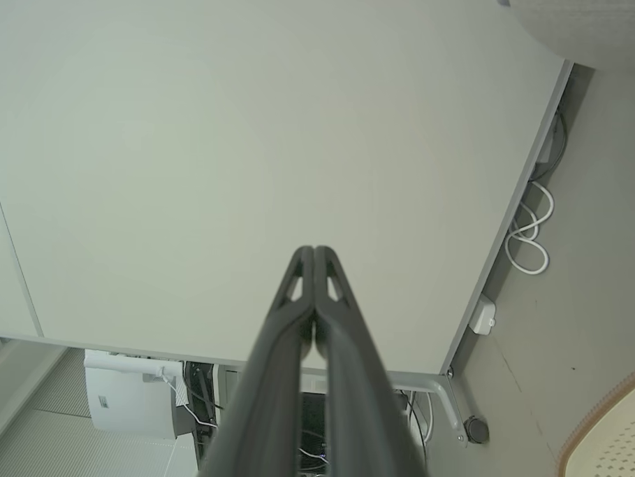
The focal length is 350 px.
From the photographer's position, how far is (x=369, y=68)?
62.6cm

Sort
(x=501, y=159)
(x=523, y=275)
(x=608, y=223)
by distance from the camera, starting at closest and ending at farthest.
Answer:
1. (x=608, y=223)
2. (x=501, y=159)
3. (x=523, y=275)

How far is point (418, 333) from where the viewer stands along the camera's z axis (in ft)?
3.10

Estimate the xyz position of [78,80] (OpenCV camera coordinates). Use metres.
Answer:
(-0.452, -0.298, 0.630)

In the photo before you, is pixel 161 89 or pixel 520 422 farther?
pixel 520 422

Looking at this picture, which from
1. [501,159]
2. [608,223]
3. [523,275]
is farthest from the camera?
[523,275]

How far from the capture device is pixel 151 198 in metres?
0.75

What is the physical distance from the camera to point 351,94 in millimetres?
646

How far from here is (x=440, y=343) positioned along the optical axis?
3.159 feet

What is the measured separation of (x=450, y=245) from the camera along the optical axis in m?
0.81

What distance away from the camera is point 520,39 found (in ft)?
1.97

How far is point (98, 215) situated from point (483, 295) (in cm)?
100.1

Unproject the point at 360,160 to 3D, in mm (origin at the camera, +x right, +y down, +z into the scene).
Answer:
(87, -161, 709)

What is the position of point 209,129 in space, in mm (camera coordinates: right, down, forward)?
(-215, -217, 677)

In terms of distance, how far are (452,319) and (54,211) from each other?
1018 millimetres

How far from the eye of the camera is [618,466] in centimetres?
42.4

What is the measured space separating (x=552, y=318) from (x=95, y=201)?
1.01 metres

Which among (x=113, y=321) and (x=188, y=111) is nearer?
(x=188, y=111)

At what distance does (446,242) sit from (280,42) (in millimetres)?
552

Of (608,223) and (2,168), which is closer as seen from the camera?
(608,223)

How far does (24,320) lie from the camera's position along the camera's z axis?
93.6cm

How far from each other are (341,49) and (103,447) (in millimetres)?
2721

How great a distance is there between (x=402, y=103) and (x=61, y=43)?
63.5cm
